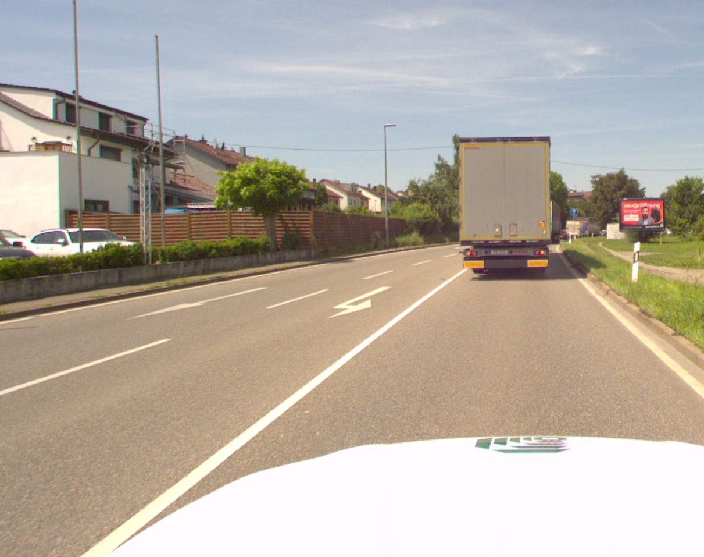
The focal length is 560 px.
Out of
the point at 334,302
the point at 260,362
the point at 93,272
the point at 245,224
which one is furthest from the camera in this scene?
the point at 245,224

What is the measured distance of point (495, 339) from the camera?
290 inches

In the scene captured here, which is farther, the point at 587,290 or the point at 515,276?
the point at 515,276

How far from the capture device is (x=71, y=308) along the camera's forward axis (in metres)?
13.1

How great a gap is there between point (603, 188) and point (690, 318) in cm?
6455

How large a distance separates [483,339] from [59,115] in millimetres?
35688

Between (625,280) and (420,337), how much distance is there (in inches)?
253

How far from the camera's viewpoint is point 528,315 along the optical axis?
9.17 m

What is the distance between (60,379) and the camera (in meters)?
6.95

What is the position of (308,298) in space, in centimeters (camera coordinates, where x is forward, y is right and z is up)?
(1290, -73, -40)

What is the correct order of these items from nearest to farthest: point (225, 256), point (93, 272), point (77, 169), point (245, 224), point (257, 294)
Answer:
point (257, 294) < point (93, 272) < point (225, 256) < point (245, 224) < point (77, 169)

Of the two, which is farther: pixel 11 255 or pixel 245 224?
pixel 245 224

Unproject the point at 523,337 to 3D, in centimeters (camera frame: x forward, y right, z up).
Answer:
(724, 229, -80)

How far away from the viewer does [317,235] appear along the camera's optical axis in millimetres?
27698

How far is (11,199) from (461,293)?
2501 cm

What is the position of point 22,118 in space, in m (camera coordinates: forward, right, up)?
(35.55, -16.57, 8.61)

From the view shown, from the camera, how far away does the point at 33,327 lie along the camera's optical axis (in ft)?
35.5

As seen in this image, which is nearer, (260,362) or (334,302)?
(260,362)

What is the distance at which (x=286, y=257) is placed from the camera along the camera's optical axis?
2506 centimetres

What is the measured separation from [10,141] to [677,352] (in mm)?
37371

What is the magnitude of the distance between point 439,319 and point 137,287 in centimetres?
933

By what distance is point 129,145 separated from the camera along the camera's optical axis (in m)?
37.6

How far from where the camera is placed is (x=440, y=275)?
17586 millimetres
